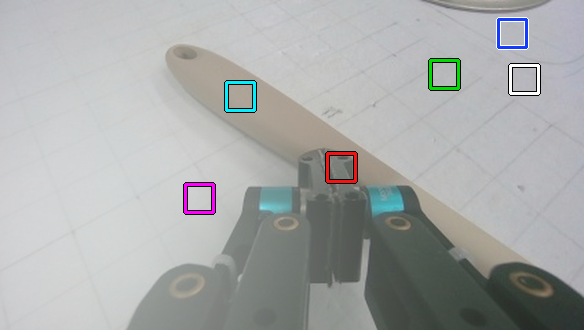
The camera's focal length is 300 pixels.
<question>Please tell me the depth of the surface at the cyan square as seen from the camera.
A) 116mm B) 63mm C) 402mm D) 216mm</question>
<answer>A)</answer>
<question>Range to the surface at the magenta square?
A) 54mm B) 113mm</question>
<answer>B)</answer>
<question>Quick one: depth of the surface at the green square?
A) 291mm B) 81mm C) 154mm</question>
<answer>C)</answer>
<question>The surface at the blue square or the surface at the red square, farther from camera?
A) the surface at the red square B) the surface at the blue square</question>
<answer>B)</answer>
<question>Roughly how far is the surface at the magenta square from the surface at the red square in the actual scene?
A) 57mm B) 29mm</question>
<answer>A)</answer>
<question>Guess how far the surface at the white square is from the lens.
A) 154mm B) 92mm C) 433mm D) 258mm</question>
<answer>A)</answer>
